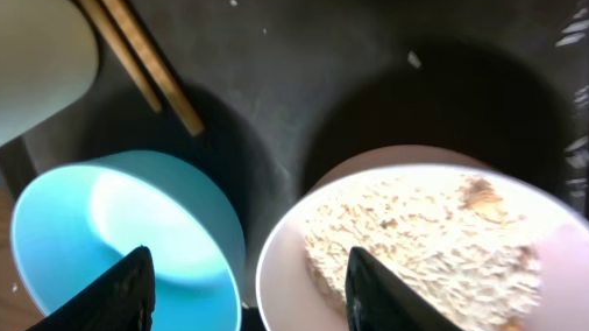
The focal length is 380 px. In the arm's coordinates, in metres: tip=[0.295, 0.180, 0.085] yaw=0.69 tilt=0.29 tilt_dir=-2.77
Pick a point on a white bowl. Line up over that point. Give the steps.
White bowl: pixel (573, 324)
Where the gripper would land: (299, 154)
Offset right in the picture ≈ 0.105 m
Offset up in the picture ≈ -0.043 m
Picture right, in the arm's axes = (cos(yaw), sin(yaw)) = (cos(0.69), sin(0.69)) = (0.771, 0.637)
Picture up, in the arm's axes = (-sin(yaw), cos(yaw)) = (-0.637, 0.771)
Move = offset right × picture right + offset up × picture up = 0.105 × (0.771, 0.637) + (-0.043) × (-0.637, 0.771) = (0.108, 0.034) m
Target = tip + move = (0.295, 0.180) + (0.108, 0.034) = (0.403, 0.214) m
Length of the move = √(0.108² + 0.034²) = 0.113 m
Lined up before the move (within 0.02 m)? 0.113 ≥ 0.02, so no
